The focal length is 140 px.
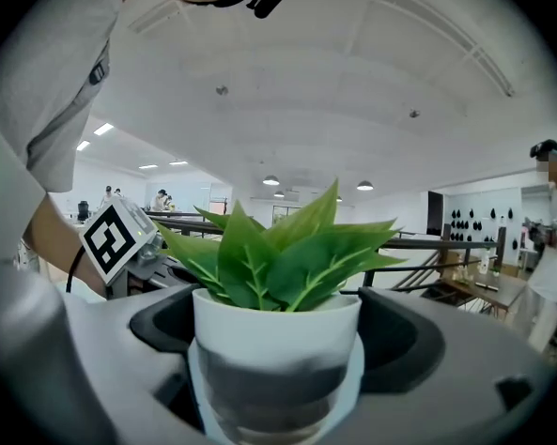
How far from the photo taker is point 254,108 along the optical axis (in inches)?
110.68

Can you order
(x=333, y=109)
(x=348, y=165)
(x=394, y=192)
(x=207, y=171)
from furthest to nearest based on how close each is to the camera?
(x=348, y=165)
(x=394, y=192)
(x=207, y=171)
(x=333, y=109)

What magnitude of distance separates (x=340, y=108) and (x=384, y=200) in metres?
3.877

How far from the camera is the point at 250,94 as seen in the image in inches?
93.23

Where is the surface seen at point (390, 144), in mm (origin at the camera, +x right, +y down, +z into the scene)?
(3197, -2231, 3130)

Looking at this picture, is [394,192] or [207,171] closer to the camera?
[207,171]

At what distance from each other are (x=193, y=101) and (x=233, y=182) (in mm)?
3269

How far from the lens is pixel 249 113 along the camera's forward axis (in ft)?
9.730

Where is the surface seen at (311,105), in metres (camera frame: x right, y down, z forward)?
(0.733, -2.587, 2.574)

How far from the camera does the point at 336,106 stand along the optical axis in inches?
96.63

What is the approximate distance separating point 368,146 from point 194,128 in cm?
467.6

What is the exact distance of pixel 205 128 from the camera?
2794mm

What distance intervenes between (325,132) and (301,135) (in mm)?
683

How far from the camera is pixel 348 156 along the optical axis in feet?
14.142

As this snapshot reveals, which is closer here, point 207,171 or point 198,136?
point 198,136

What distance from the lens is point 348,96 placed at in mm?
2090

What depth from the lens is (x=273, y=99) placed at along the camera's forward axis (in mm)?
2521
